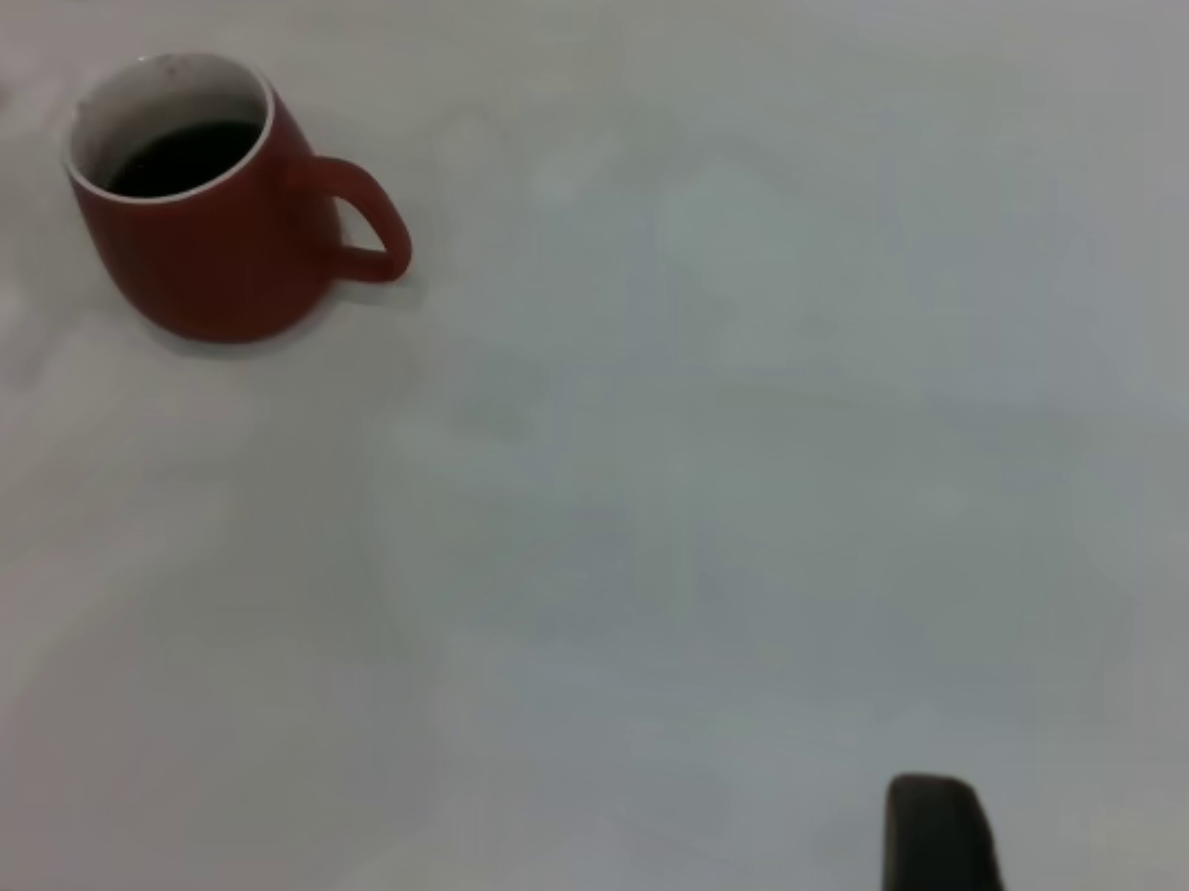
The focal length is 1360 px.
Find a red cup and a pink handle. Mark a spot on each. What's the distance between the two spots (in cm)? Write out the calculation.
Red cup: at (231, 260), depth ≈ 54.7 cm
Pink handle: at (336, 177), depth ≈ 54.3 cm
Difference in the image plane ≈ 5.4 cm
Depth difference = 54.7 − 54.3 = 0.4 cm
Total distance = √(difference in the image plane² + depth difference²) = √(5.4² + 0.4²) = 5.4 cm
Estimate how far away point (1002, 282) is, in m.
0.604
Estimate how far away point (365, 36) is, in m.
0.681
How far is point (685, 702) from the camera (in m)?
0.507
